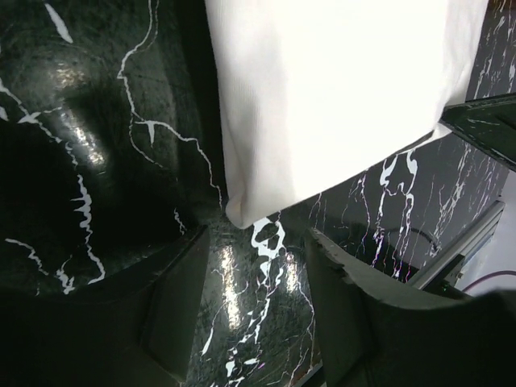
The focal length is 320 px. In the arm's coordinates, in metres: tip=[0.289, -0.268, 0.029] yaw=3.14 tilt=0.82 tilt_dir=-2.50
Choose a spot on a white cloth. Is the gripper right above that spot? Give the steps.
White cloth: at (332, 85)
Spot straight below the gripper: (230, 221)
Offset right in the picture ≈ 0.037 m
Offset up in the picture ≈ 0.067 m
Picture right, in the arm's axes = (cos(yaw), sin(yaw)) = (cos(3.14), sin(3.14)) = (-1.000, 0.002)
Picture up, in the arm's axes = (-sin(yaw), cos(yaw)) = (-0.002, -1.000)
Move = offset right × picture right + offset up × picture up = 0.037 × (-1.000, 0.002) + 0.067 × (-0.002, -1.000) = (-0.037, -0.067) m
Goal = tip + move = (0.289, -0.268) + (-0.037, -0.067) = (0.252, -0.335) m
Length of the move = √((-0.037)² + (-0.067)²) = 0.077 m
Lined up (within 0.02 m)? 0.077 ≥ 0.02, so no
